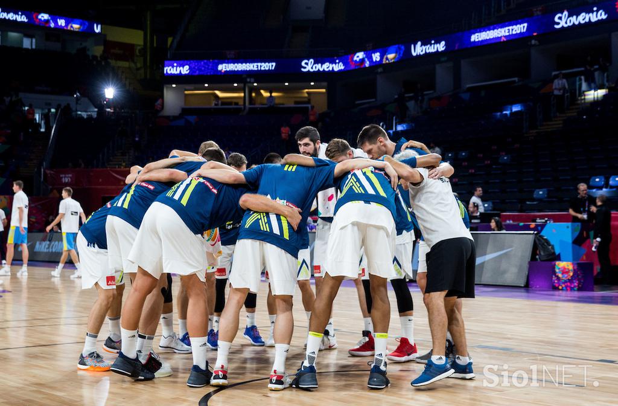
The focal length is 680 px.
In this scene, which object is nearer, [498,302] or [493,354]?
[493,354]

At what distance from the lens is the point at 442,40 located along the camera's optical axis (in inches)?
1212

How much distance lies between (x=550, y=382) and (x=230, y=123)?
32.2 m

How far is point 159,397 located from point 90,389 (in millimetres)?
601

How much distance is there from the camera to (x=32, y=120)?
110ft

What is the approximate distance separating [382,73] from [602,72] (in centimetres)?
1211

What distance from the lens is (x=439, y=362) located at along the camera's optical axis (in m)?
5.03

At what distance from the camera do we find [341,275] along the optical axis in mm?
5129

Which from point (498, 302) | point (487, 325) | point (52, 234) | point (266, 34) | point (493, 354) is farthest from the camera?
point (266, 34)

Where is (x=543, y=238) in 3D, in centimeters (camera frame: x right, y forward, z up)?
(450, 1302, -69)

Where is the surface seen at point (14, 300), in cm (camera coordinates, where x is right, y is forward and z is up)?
(-473, 1092, -157)

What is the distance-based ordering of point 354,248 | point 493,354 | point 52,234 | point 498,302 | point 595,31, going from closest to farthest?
point 354,248 → point 493,354 → point 498,302 → point 52,234 → point 595,31

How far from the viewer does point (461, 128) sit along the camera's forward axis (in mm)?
25734

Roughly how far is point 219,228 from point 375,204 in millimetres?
2519

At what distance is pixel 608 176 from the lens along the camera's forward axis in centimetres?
1834

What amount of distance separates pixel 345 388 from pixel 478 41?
2646cm

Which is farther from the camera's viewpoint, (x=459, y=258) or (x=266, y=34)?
(x=266, y=34)

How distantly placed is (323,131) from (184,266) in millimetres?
26917

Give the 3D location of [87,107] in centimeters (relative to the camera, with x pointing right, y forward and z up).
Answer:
(-1357, 4153, 582)

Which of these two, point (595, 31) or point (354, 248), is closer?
point (354, 248)

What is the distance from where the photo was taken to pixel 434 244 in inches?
208

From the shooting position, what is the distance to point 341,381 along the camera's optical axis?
530 cm

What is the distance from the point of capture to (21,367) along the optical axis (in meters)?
5.76
